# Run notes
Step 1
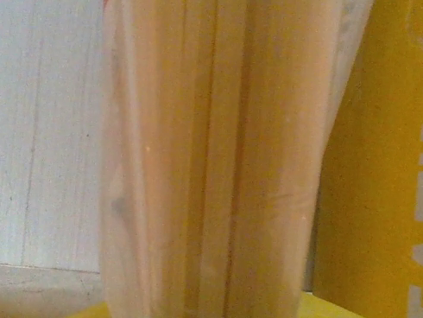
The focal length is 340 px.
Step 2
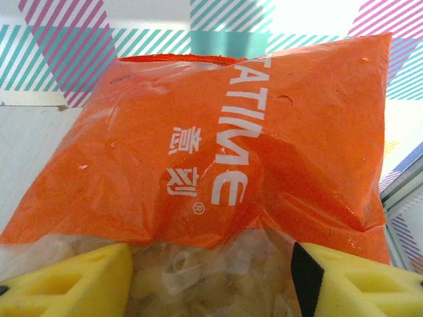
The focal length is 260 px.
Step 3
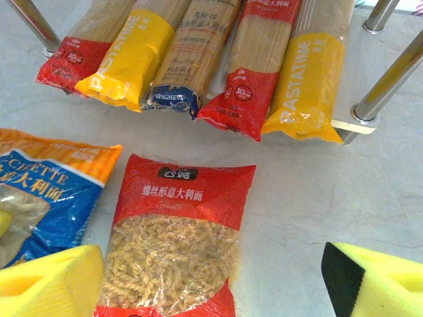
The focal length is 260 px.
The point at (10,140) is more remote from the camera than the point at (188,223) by 4.9 cm.
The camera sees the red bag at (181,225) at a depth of 30.3 cm.
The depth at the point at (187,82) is 32.0 cm.
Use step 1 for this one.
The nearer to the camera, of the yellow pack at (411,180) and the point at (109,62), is the yellow pack at (411,180).
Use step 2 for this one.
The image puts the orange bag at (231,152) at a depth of 9.7 cm.
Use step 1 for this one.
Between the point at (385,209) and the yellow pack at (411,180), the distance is 1.0 cm.
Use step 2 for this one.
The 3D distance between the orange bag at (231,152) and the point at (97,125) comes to 6.3 cm.
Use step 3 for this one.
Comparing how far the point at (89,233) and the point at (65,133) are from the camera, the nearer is the point at (89,233).
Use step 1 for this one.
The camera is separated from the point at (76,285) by 17.7 cm.
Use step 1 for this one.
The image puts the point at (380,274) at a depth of 9.2 cm.
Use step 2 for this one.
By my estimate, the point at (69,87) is 33.9 cm from the camera.
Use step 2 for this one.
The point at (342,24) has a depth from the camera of 27.9 cm.
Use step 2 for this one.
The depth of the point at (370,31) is 28.6 cm.
